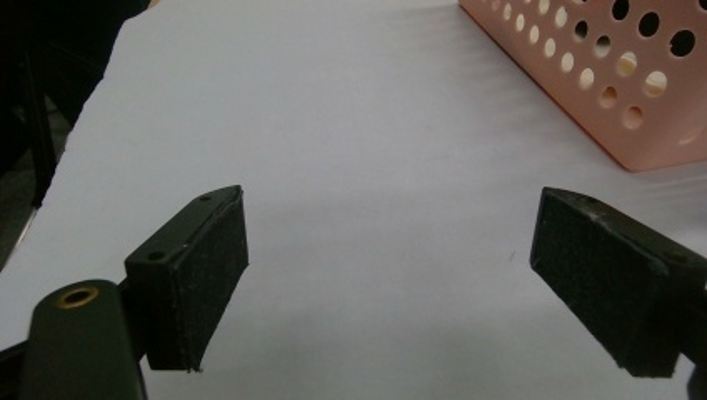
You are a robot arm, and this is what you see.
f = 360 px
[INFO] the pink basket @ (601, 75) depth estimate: 0.161 m
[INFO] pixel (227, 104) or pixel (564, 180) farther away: pixel (227, 104)
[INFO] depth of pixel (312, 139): 0.179 m
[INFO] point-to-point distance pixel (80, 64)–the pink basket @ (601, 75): 1.399 m
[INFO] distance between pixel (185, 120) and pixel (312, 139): 0.070 m
